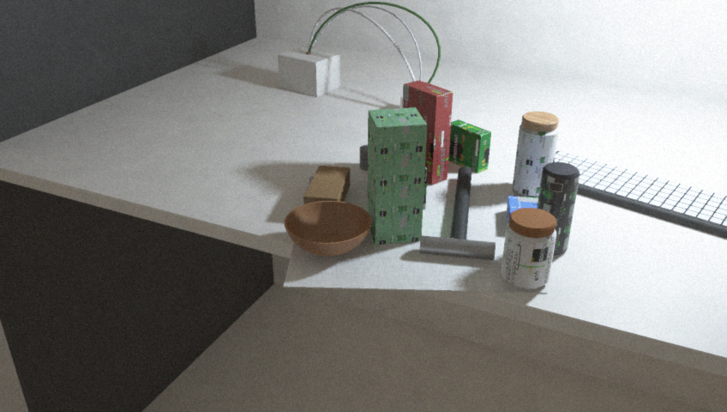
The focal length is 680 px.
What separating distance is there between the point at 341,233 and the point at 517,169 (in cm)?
34.1

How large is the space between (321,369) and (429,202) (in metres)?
1.172

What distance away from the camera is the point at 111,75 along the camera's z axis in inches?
64.63

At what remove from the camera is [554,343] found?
2.173 meters

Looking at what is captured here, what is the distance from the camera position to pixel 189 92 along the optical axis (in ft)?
5.537

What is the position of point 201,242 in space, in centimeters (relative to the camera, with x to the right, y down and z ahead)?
(-50.6, 11.3, 211.8)

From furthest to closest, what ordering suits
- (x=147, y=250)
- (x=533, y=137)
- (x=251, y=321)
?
(x=251, y=321) → (x=147, y=250) → (x=533, y=137)

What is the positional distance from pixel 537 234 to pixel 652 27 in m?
1.011

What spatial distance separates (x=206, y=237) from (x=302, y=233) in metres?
1.156

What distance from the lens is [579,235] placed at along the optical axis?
3.535 ft

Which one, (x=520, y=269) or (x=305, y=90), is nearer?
(x=520, y=269)

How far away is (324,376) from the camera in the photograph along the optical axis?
215.8 cm

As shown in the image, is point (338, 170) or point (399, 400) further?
point (399, 400)

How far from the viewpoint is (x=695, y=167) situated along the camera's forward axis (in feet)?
4.279

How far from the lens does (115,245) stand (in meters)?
1.773

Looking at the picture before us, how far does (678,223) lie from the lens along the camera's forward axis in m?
1.112

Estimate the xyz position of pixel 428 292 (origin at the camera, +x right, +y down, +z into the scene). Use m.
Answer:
(0.093, 0.124, 0.975)
